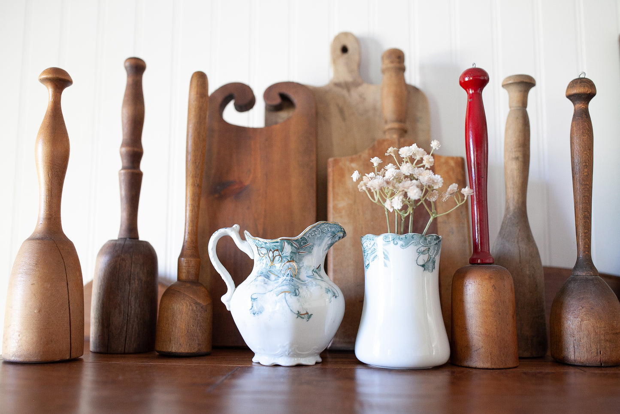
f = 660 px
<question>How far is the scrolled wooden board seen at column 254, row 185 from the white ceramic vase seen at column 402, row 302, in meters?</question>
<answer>0.243</answer>
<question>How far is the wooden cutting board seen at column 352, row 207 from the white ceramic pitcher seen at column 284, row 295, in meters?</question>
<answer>0.166</answer>
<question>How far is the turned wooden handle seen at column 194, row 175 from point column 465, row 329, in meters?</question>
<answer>0.336</answer>
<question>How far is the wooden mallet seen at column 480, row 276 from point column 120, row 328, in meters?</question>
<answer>0.383</answer>
